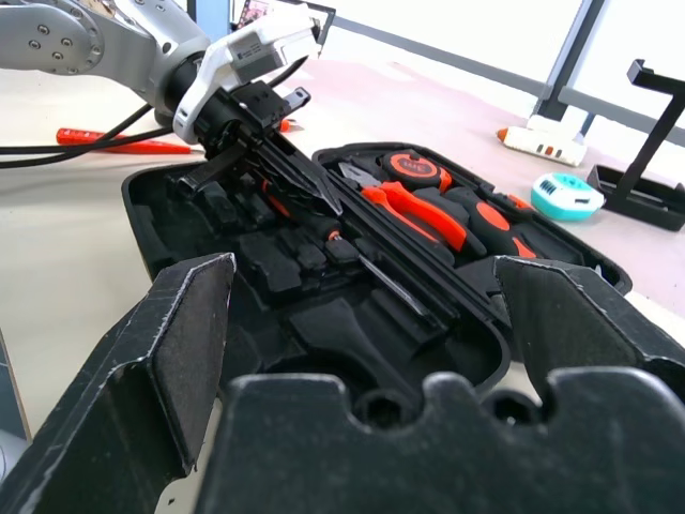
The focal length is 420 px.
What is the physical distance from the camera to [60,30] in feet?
0.818

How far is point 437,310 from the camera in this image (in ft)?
0.780

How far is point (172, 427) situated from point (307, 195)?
0.223 m

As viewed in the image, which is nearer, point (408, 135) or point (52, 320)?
point (52, 320)

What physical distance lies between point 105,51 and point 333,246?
0.190 m

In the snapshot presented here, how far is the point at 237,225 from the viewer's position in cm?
27.9

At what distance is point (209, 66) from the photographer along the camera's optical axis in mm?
241

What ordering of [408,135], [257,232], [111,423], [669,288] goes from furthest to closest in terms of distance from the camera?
[408,135] → [669,288] → [257,232] → [111,423]

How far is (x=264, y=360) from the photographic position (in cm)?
19.2

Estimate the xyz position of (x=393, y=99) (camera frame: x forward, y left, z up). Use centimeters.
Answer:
(67.4, -9.0, 24.1)

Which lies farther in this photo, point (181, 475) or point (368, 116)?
point (368, 116)

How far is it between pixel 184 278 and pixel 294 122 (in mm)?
447

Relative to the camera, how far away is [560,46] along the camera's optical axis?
2.698 ft

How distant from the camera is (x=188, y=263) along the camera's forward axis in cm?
8.5

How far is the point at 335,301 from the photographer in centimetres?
22.2

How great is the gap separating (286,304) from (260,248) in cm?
4.0

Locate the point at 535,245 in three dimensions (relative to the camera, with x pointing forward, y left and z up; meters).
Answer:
(0.310, -0.146, 0.004)

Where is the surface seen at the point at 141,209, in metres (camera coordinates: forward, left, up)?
(0.253, 0.116, 0.025)

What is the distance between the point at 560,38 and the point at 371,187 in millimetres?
730

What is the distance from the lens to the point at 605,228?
1.384 ft

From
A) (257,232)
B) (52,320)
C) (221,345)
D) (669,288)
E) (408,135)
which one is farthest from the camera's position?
(408,135)

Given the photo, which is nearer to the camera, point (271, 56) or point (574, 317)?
point (574, 317)

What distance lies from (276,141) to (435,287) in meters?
0.141
